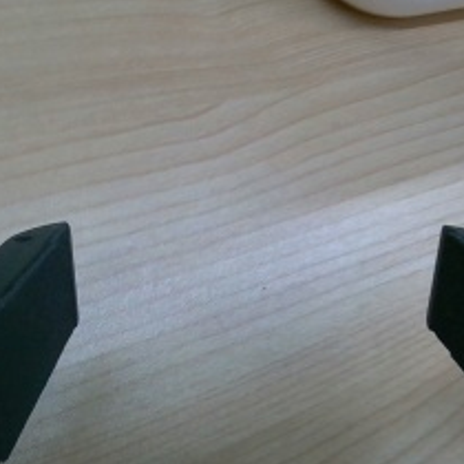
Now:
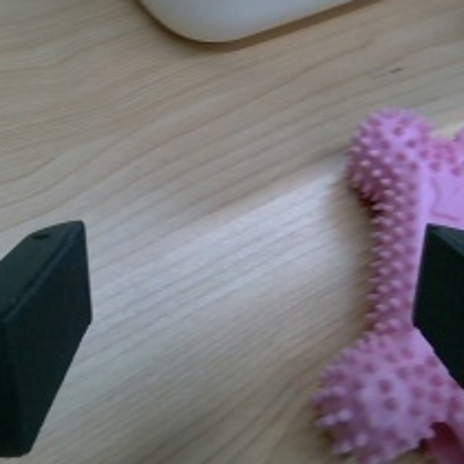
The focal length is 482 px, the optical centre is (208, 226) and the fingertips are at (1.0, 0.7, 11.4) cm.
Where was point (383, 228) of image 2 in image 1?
out of view
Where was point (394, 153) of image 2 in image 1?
out of view
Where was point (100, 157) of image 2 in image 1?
[267, 111]
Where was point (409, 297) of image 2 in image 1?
out of view
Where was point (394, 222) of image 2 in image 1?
out of view
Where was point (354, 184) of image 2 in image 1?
out of view
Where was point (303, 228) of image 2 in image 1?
out of view
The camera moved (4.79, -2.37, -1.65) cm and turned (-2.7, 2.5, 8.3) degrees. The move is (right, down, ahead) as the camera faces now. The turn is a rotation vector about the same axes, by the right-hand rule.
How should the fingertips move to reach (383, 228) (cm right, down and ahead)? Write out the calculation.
Match in image 1: out of view, so can't triangulate
Estimated depth ≈ 15.8 cm
Right of the camera = (x - centre x) × depth / focal length = (383 - 208) × 15.8 / 482 = 5.7 cm
Down from the camera = (y - centre y) × depth / focal length = (228 - 226) × 15.8 / 482 = 0.1 cm
Offset = (right, down, depth) - fingertips = (5.7, 0.1, 15.8) - (1.0, 0.7, 11.4) = (4.7, -0.6, 4.4) cm
Between the fingers? no
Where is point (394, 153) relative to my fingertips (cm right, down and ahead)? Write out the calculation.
Match in image 1: out of view, so can't triangulate
Estimated depth ≈ 15.8 cm
Right of the camera = (x - centre x) × depth / focal length = (394 - 208) × 15.8 / 482 = 6.1 cm
Down from the camera = (y - centre y) × depth / focal length = (153 - 226) × 15.8 / 482 = -2.4 cm
Offset = (right, down, depth) - fingertips = (6.1, -2.4, 15.8) - (1.0, 0.7, 11.4) = (5.1, -3.1, 4.4) cm
Between the fingers? no
